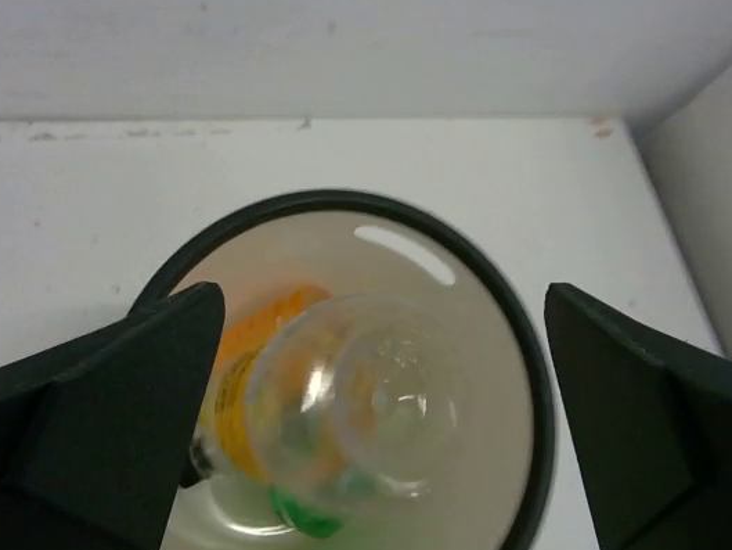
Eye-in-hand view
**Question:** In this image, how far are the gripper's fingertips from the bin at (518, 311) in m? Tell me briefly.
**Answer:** About 0.139m.

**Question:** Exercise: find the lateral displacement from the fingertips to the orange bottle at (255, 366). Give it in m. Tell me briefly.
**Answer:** Estimate: 0.068m left.

